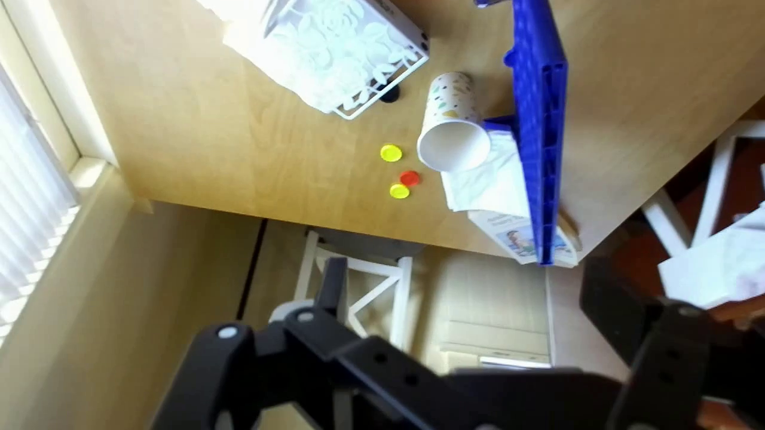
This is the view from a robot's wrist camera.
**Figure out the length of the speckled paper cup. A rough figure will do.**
About 13 cm.

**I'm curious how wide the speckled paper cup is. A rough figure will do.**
About 7 cm.

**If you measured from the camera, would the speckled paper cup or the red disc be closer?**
The speckled paper cup.

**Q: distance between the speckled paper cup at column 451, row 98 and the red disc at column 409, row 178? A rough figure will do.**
About 23 cm.

